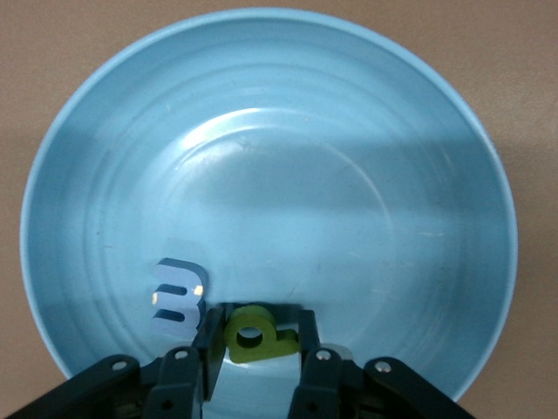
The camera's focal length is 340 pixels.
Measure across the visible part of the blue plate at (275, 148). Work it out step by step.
Real size ≈ 18.7 cm
Edges: (28, 184), (513, 211)
Apparent size = √((513 - 28)² + (211 - 184)²) = 486 px
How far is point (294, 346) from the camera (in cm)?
14.8
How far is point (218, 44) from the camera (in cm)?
12.6
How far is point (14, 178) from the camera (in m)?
0.158
